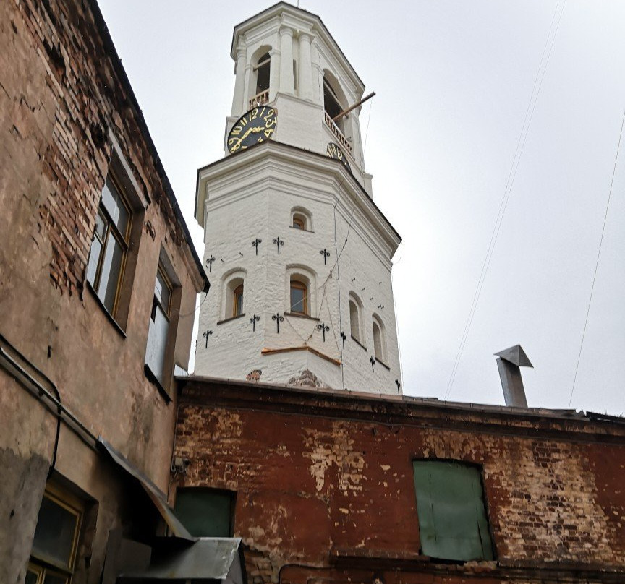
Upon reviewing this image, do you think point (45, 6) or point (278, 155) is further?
point (278, 155)

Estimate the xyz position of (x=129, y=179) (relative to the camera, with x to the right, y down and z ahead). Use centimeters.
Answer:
(-230, -141, 866)

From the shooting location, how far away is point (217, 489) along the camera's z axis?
33.1 ft

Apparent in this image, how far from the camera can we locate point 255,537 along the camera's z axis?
9773 millimetres

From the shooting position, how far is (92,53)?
770 centimetres

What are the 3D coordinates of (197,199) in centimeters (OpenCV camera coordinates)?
(-419, -338, 2505)

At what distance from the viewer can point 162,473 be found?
31.2ft

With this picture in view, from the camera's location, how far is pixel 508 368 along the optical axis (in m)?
14.7

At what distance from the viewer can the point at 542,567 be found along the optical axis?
10.3 m

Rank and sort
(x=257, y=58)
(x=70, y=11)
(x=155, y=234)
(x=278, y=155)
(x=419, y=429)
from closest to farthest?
(x=70, y=11)
(x=155, y=234)
(x=419, y=429)
(x=278, y=155)
(x=257, y=58)

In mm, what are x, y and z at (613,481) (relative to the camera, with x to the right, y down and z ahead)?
(5000, 3152, 11438)

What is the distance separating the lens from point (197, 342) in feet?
66.6

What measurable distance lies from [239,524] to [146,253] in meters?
4.05

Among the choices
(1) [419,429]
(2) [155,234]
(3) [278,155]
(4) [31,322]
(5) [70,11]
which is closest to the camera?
(4) [31,322]

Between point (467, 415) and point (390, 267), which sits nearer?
point (467, 415)

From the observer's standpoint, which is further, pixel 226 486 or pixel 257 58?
pixel 257 58

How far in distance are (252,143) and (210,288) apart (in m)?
6.35

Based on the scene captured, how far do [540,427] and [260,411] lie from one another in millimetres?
4745

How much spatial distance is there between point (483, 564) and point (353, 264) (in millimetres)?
13152

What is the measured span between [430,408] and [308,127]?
54.3 feet

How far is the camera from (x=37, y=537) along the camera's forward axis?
6.02 meters

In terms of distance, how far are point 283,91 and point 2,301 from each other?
22.8 meters

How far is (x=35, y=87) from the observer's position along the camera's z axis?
6.54 meters
